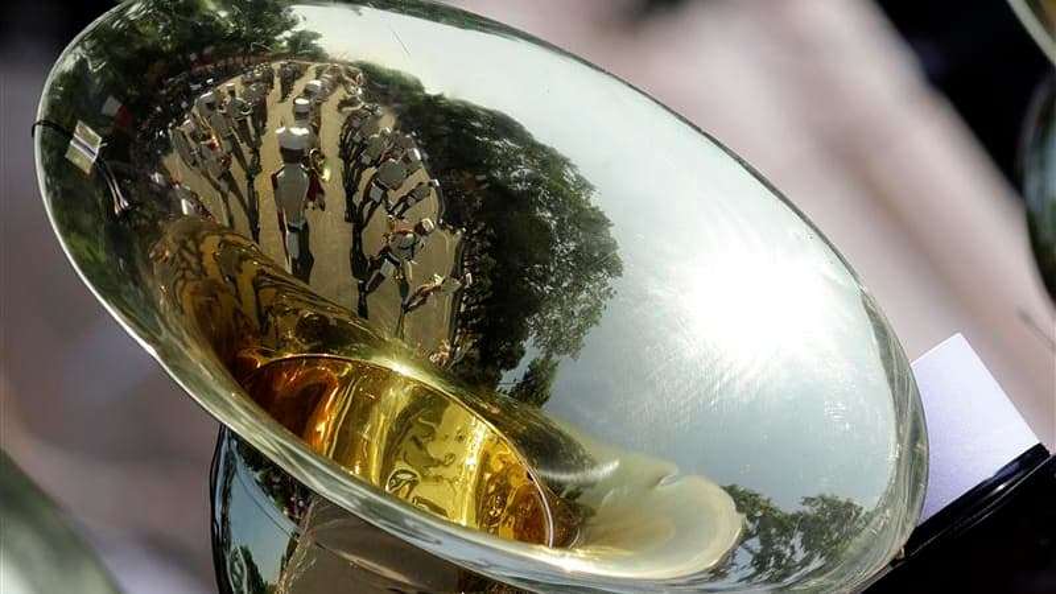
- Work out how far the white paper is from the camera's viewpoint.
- Approximately 0.986 meters.
